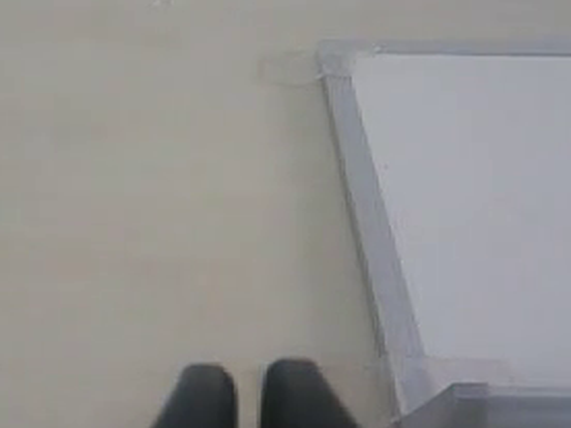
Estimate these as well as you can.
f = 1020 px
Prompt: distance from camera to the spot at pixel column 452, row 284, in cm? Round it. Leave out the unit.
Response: 42

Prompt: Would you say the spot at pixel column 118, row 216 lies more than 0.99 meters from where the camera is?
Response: no

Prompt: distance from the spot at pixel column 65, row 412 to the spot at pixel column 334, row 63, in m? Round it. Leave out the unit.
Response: 0.28

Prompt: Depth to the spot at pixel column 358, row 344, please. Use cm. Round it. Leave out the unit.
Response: 39

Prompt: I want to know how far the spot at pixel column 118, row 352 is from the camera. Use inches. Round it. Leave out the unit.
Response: 15

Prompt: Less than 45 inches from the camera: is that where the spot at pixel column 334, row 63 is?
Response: yes

